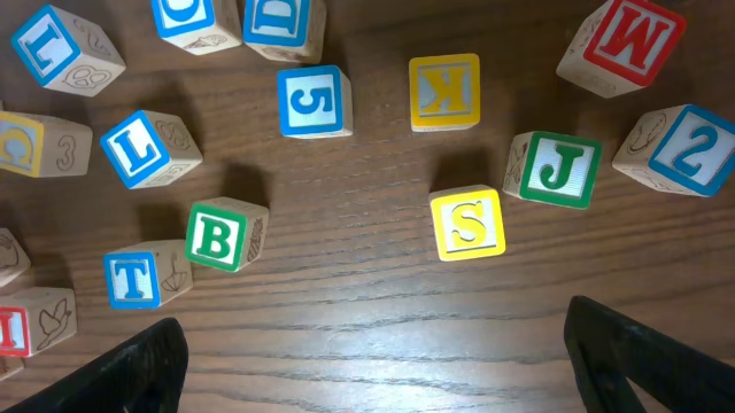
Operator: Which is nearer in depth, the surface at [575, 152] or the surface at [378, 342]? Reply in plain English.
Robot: Of the surface at [378, 342] and the surface at [575, 152], the one nearer the lens is the surface at [575, 152].
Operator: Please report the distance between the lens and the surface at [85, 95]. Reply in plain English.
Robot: Measured from the camera, the surface at [85, 95] is 21.8 centimetres away.
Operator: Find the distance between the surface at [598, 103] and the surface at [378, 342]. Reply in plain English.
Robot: The actual distance between the surface at [598, 103] and the surface at [378, 342] is close to 17.0 centimetres.
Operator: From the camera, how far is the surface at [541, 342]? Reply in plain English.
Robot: In camera coordinates, the surface at [541, 342] has a depth of 19.9 centimetres.
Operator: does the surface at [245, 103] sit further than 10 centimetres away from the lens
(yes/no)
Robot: Yes
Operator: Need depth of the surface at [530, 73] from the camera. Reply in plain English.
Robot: In camera coordinates, the surface at [530, 73] has a depth of 18.4 centimetres.
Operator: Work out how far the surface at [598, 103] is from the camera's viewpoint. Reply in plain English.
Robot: Seen from the camera, the surface at [598, 103] lies at a depth of 18.2 centimetres.
